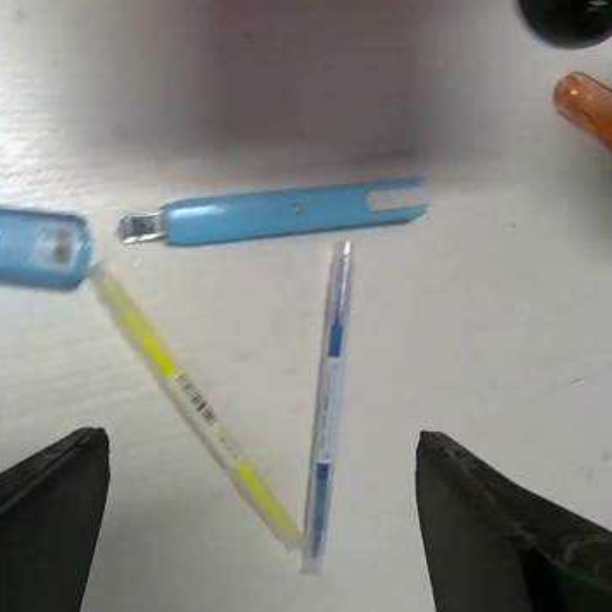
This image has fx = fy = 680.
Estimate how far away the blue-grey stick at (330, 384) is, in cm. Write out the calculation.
Real span ≈ 15.4 cm
Edge pixels: (311, 573), (345, 243)
Span in the image = sqrt((345 - 311)^2 + (573 - 243)^2) = 332 px
Distance = focal length * real span / span in the image = 680 * 15.4 / 332 = 31.5 cm
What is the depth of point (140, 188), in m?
0.269
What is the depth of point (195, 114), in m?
0.276
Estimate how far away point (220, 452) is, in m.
0.291
